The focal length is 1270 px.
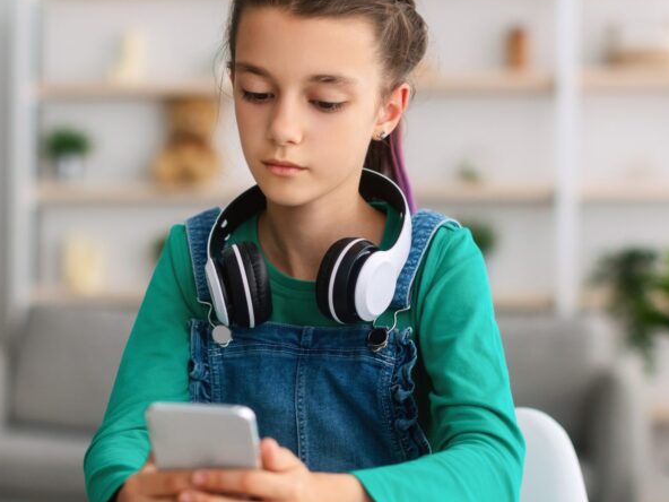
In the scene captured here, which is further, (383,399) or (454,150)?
(454,150)

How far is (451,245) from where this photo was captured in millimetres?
1210

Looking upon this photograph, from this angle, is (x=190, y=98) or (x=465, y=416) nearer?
(x=465, y=416)

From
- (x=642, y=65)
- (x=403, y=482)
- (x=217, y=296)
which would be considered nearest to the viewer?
(x=403, y=482)

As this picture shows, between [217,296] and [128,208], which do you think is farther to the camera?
[128,208]

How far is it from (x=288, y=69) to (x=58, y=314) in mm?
3161

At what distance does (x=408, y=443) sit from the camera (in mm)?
1193

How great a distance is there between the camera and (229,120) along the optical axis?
4.98 meters

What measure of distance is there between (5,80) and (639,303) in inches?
106

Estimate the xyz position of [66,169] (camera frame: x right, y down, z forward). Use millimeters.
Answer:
(-1056, -322, 4974)

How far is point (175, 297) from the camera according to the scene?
1236mm

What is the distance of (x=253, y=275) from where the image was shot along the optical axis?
1.15 metres

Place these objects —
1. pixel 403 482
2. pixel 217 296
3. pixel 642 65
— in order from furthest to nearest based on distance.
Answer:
1. pixel 642 65
2. pixel 217 296
3. pixel 403 482

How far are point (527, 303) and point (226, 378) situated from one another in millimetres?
3609

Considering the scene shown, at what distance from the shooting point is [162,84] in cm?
491

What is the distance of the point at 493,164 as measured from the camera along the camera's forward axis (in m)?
4.91

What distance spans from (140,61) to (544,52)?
159 cm

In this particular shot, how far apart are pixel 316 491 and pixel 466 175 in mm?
4027

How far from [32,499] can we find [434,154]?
2.14 meters

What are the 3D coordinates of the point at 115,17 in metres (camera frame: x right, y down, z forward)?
(-0.88, -0.94, 5.09)

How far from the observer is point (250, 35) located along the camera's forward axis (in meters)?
1.15

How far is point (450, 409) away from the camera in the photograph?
1096mm

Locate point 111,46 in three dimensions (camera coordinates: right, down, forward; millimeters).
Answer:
(-902, -824, 5107)
